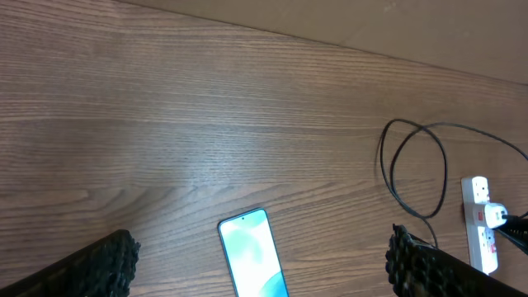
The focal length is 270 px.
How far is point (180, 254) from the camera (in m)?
0.362
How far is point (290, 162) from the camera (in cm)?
44.4
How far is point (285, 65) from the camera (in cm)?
45.9
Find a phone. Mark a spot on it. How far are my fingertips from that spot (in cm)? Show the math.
Where the fingertips would meet: at (262, 243), depth ≈ 9.5 cm
Phone: at (244, 230), depth ≈ 39.0 cm
Forward = object depth - fingertip depth = 39.0 - 9.5 = 29.5 cm
Right of the fingertips ≈ -2.8 cm
Down from the fingertips ≈ 8.5 cm
Total distance = sqrt(forward^2 + right^2 + down^2) = sqrt(29.5^2 + (-2.8)^2 + 8.5^2) = 30.8 cm
